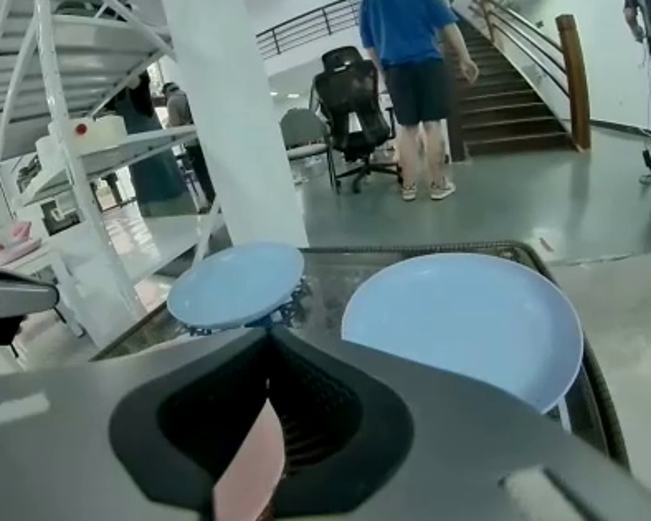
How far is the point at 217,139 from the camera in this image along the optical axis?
72.9 centimetres

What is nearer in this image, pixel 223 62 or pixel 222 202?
pixel 223 62

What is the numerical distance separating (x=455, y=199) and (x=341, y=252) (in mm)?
1289

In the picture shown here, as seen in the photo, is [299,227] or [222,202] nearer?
[222,202]

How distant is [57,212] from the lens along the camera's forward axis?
292.1 centimetres

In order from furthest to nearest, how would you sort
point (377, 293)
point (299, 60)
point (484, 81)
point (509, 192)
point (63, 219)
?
point (299, 60) → point (63, 219) → point (484, 81) → point (509, 192) → point (377, 293)

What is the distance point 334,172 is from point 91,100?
195.1cm

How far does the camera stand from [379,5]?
3.257ft

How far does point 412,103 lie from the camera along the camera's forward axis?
1300 millimetres

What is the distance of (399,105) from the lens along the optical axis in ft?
4.42

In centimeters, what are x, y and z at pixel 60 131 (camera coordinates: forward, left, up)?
(35.4, 64.3, 29.1)

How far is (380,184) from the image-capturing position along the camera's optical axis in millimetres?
2030

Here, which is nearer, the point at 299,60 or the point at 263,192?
the point at 263,192

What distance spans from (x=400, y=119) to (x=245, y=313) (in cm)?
151.8

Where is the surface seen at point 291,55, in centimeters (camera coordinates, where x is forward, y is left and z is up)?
(484.1, 65.2, 493.3)

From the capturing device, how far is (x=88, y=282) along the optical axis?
2.310ft

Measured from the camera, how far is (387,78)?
4.242 feet

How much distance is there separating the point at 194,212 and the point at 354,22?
568.1cm

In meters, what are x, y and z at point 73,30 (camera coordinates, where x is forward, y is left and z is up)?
(0.325, 0.759, 0.685)

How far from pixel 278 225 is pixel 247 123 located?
398 millimetres

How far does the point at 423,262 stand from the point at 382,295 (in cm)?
8.1

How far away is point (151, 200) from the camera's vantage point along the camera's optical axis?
4.165 feet

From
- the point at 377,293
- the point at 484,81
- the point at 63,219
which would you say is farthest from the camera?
the point at 63,219
